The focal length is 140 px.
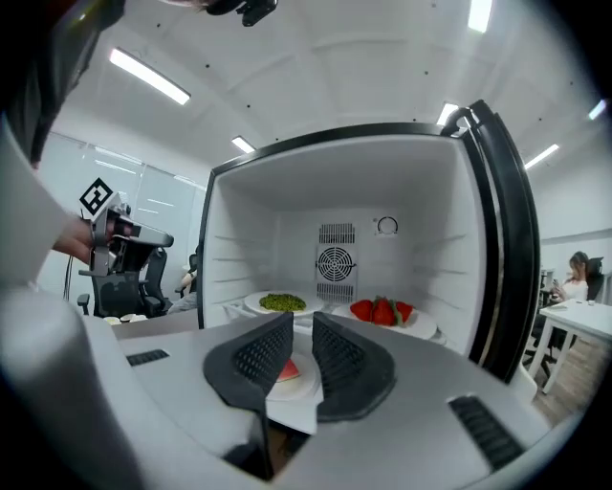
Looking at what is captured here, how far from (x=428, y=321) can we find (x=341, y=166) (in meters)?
0.267

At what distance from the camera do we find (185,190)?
225.5cm

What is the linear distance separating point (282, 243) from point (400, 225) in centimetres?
30.8

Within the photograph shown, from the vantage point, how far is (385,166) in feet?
0.569

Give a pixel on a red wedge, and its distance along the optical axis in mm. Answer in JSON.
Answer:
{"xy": [290, 373], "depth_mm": 251}

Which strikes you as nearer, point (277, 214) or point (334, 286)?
point (334, 286)

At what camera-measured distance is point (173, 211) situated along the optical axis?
2076 millimetres

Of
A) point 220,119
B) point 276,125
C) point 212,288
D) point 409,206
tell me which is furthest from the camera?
point 276,125

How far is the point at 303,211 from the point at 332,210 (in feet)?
0.262

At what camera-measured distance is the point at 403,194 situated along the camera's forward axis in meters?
0.243

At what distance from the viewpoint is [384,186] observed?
0.739 ft

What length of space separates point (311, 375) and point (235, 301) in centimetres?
23.7

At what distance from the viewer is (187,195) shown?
2329 mm

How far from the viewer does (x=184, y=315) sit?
21.07 inches

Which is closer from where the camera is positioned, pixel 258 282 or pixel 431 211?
pixel 431 211

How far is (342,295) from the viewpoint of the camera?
33.4cm

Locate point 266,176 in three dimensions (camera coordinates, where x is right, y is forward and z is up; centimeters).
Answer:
(-6.9, 23.0, 11.3)

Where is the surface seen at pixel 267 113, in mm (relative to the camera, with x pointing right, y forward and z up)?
(-796, 2296, 2614)
